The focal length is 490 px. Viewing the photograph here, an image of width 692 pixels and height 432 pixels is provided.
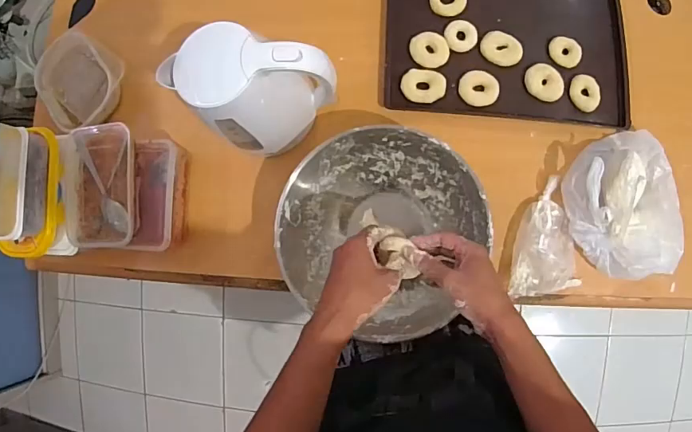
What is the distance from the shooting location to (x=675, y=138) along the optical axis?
0.627 m

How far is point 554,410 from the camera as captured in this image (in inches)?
15.66

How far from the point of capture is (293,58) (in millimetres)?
505

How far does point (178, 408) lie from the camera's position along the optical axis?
1459 millimetres

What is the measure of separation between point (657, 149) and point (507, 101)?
0.239m

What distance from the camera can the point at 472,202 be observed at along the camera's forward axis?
614 mm

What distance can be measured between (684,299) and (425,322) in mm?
421

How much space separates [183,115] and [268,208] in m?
0.212

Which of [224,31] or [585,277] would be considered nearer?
[224,31]

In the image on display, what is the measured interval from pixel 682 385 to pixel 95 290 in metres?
1.995

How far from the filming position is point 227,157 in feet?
2.433

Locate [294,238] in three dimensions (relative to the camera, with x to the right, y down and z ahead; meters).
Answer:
(-0.068, 0.029, 0.650)

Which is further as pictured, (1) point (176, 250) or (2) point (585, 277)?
(1) point (176, 250)

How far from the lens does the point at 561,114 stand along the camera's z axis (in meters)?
0.662

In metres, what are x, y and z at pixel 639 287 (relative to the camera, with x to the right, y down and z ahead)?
(0.436, 0.098, 0.628)

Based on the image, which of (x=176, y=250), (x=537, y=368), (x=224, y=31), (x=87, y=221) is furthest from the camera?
(x=176, y=250)

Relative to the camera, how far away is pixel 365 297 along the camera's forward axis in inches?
18.81

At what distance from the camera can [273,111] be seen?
620mm

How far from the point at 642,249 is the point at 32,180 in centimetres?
82.5

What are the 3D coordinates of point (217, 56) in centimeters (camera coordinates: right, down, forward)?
(-14.1, -17.8, 51.1)

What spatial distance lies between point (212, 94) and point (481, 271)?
0.345 m

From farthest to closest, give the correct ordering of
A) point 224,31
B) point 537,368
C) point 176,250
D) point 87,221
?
point 176,250 > point 87,221 > point 224,31 > point 537,368

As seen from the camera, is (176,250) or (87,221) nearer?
(87,221)
